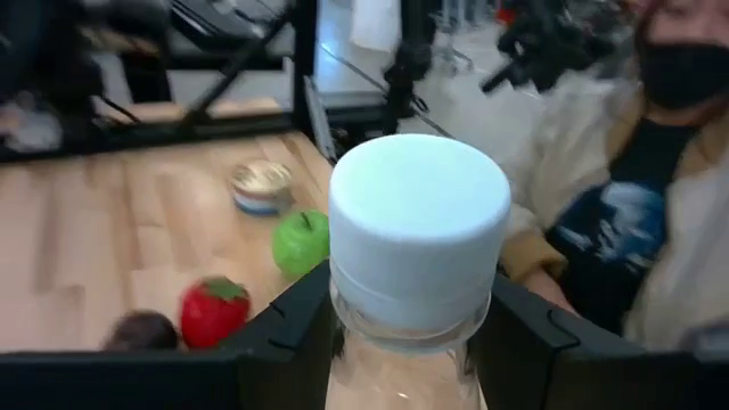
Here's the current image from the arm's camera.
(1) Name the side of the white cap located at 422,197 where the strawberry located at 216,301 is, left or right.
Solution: left
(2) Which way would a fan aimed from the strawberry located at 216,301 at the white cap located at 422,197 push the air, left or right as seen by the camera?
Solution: right
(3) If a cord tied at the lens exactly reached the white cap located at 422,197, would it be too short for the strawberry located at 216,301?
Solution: yes
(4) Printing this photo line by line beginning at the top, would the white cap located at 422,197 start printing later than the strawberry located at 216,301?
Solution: no
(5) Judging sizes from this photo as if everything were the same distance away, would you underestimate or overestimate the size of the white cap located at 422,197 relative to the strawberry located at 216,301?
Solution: overestimate
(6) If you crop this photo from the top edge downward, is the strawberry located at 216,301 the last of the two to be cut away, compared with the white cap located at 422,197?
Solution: yes
